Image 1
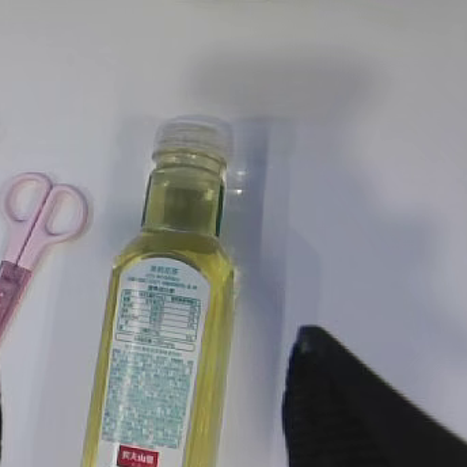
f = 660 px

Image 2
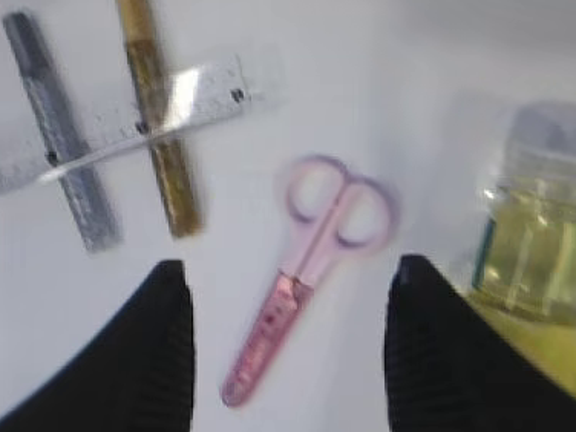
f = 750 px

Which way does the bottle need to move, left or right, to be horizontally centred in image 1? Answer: Right.
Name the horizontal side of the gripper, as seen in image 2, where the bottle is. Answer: Right.
